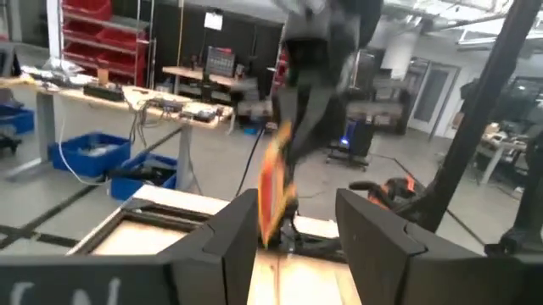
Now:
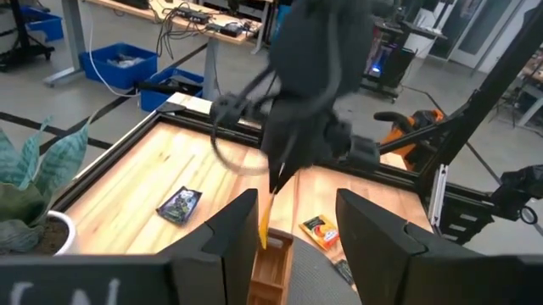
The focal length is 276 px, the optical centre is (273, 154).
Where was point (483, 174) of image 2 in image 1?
[462, 235]
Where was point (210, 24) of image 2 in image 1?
[184, 112]
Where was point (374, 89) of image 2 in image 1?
[345, 159]
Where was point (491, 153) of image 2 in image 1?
[465, 212]
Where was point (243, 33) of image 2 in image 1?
[216, 118]
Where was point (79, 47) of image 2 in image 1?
[49, 138]
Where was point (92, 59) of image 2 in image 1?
[61, 150]
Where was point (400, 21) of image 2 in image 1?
[360, 99]
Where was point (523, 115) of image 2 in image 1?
[484, 173]
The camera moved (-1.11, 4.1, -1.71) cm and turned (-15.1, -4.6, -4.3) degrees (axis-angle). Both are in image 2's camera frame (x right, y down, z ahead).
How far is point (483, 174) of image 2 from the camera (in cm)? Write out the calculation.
Match in image 1: (462, 235)
Lens distortion: small
Without the rotation = (462, 235) rotated by (15.1, 4.6, 4.3) degrees = (482, 177)
Shift in y = 177 - 174 = 3 px, too small to triangulate
Depth ≈ 276.3 cm
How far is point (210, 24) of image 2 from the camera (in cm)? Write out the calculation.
Match in image 1: (184, 112)
Lens distortion: small
Without the rotation = (184, 112) rotated by (15.1, 4.6, 4.3) degrees = (208, 28)
Shift in y = 28 - 24 = 4 px, too small to triangulate
Depth ≈ 183.7 cm
